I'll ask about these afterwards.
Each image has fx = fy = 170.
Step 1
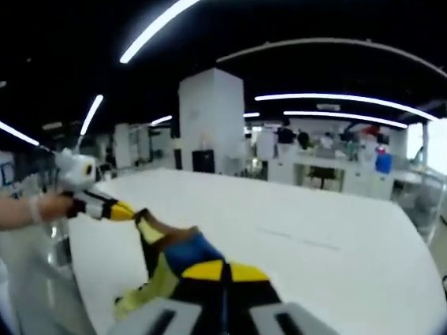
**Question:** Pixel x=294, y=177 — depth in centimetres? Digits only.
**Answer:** 241

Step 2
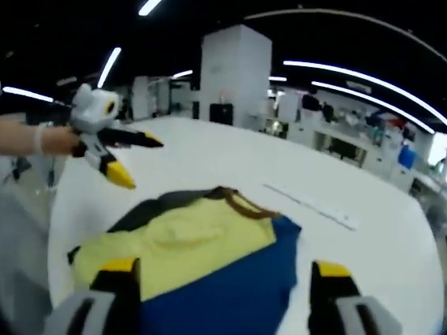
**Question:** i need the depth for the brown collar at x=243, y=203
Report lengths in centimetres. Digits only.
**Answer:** 36

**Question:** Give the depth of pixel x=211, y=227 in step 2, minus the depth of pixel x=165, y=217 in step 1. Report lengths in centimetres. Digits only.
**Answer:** -36

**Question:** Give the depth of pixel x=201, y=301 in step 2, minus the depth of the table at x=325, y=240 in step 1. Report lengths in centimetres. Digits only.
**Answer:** -28

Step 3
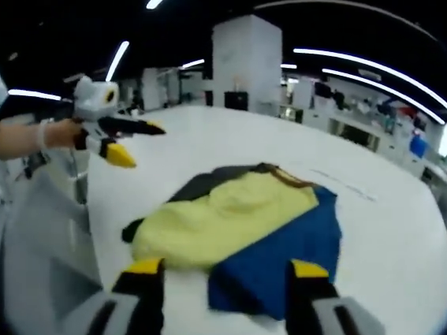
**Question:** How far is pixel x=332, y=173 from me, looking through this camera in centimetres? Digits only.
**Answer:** 44

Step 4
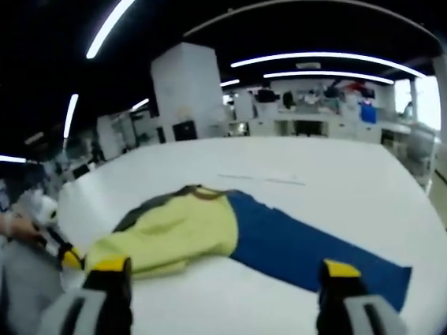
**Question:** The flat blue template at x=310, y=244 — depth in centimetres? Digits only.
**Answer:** 23

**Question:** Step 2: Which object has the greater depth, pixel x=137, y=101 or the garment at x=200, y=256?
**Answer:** pixel x=137, y=101

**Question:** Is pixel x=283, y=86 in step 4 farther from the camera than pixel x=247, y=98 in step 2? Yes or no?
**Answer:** Yes

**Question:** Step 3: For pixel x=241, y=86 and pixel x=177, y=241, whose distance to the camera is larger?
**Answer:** pixel x=241, y=86

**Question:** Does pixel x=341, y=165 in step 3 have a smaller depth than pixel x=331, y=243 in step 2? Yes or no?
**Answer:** No

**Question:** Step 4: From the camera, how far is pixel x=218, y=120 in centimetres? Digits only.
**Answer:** 286

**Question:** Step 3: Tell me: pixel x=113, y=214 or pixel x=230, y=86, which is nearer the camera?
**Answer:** pixel x=113, y=214

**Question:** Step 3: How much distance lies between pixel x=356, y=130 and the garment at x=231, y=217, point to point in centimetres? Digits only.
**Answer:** 326

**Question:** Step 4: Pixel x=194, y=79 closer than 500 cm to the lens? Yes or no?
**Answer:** Yes

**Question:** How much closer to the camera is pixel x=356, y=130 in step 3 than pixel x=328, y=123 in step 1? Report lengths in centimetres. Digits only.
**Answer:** 308

